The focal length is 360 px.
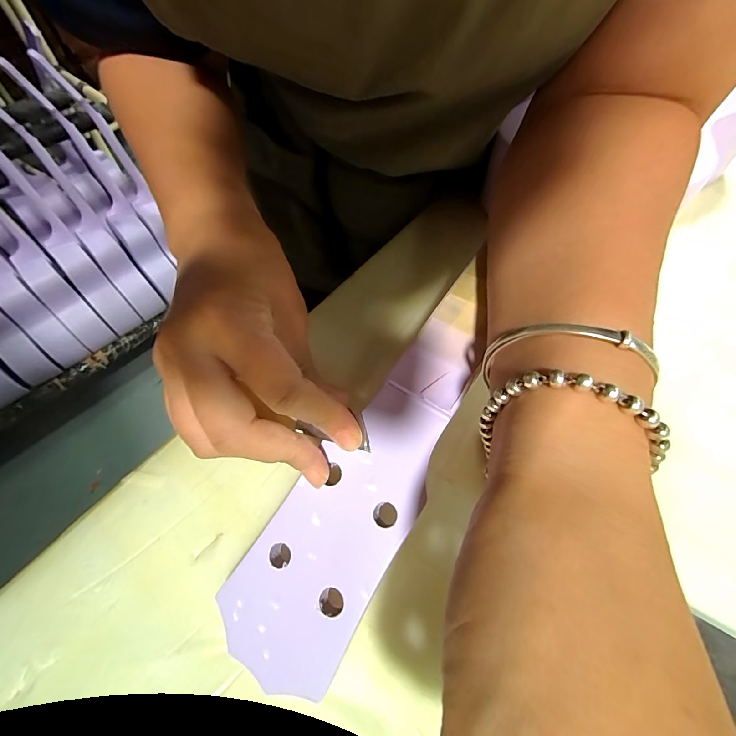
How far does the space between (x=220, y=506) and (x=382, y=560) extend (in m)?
0.095

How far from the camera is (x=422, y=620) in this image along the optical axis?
16.0cm

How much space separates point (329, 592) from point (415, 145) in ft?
0.924

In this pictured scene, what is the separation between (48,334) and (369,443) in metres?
1.113

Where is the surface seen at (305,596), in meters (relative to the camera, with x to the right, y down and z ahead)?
(-0.026, 0.097, 0.150)

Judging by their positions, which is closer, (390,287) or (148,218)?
(390,287)

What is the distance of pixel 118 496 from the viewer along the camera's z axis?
7.78 inches

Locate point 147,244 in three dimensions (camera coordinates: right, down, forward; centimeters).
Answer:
(-60.7, -34.0, 97.7)

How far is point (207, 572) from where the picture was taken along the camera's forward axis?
0.174m

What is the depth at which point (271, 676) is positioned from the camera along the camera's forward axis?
143mm

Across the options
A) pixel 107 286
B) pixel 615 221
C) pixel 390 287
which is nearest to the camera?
pixel 615 221

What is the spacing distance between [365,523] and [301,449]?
43 mm

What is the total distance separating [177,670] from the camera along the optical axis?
0.502 ft

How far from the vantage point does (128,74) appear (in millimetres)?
225

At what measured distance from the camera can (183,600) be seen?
167 millimetres

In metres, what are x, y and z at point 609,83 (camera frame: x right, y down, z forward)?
(0.108, -0.128, 0.160)

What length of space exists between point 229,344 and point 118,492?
0.136 metres

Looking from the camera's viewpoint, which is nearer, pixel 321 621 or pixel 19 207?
pixel 321 621

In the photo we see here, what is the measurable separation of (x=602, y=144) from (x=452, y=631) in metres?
0.183

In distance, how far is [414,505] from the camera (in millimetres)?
150

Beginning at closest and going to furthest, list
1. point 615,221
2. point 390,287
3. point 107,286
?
point 615,221
point 390,287
point 107,286

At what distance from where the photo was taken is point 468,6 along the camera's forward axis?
0.135 m

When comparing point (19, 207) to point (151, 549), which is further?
point (19, 207)
